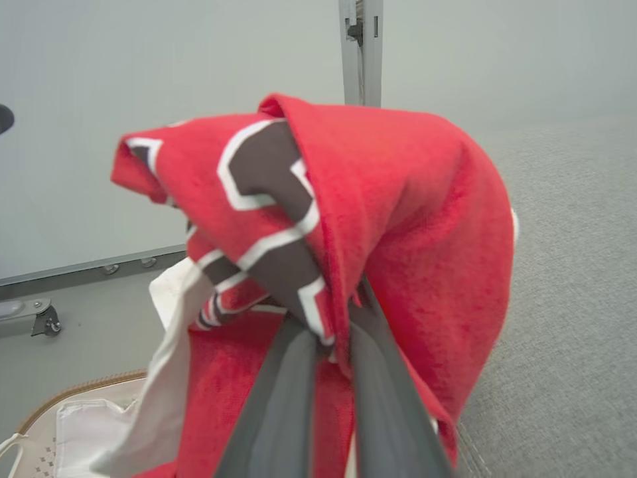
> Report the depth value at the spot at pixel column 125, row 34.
0.584 m
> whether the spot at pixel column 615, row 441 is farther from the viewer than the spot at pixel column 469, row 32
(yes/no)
no
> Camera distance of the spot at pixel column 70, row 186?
0.717 m
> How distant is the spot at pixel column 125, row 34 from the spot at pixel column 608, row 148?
0.756 m
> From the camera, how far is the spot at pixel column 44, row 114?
0.632 m
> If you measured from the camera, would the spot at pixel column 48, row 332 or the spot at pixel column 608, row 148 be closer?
the spot at pixel column 608, row 148
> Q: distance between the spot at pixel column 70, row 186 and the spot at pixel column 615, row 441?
0.925 m
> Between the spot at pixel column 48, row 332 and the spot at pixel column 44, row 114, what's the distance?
0.471 m
